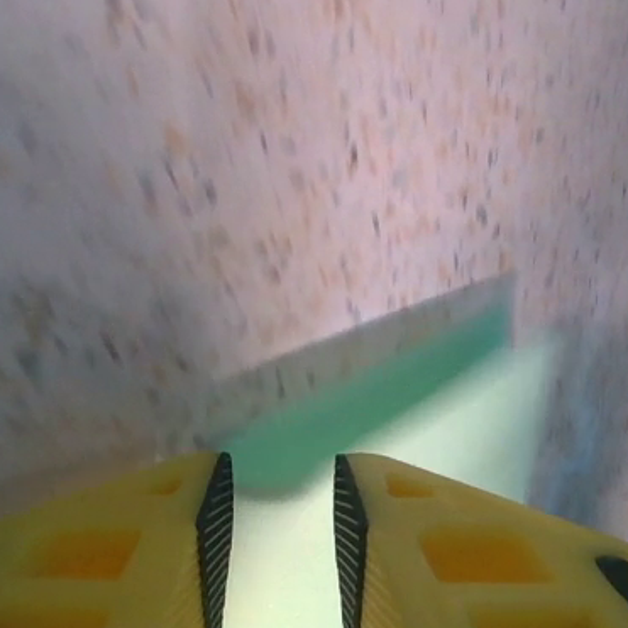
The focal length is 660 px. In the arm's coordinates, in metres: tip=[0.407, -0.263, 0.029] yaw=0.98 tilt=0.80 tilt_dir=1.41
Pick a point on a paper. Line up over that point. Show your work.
Paper: pixel (446, 380)
Going straight down, the gripper lands at: (217, 447)
Gap right in the image ≈ 0.063 m
Gap up in the image ≈ -0.006 m (measured in the arm's xy plane; from this camera angle, the point appears above the landing spot)
Image right, in the arm's axes = (cos(yaw), sin(yaw)) = (cos(0.98), sin(0.98)) = (0.557, 0.830)
Image up, in the arm's axes = (-sin(yaw), cos(yaw)) = (-0.830, 0.557)
Move = gap right * image right + gap up * image up = 0.063 * (0.557, 0.830) + (-0.006) * (-0.830, 0.557) = (0.040, 0.049) m
Goal = tip + move = (0.407, -0.263) + (0.040, 0.049) = (0.447, -0.214) m
Distance to move = sqrt(0.040^2 + 0.049^2) = 0.063 m
Lined up already (within 0.02 m)? 0.063 >= 0.02, so no
